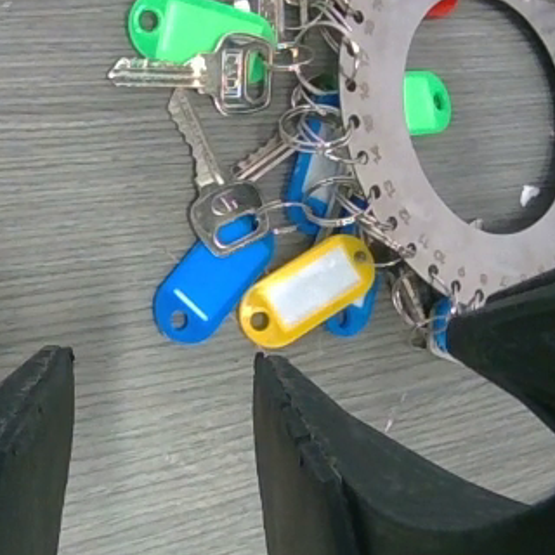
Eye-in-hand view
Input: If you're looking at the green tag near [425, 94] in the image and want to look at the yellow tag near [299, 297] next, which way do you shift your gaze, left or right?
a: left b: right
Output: a
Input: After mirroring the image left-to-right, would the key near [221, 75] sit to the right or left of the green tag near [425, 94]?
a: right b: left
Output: a
